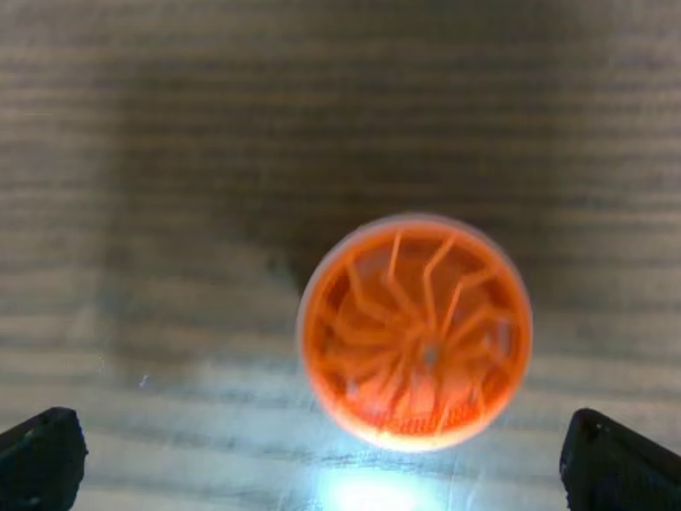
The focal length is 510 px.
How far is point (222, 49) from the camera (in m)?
0.130
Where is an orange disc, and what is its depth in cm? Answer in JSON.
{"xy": [415, 309], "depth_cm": 10.7}
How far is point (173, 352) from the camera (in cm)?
13.8
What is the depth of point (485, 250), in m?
0.107
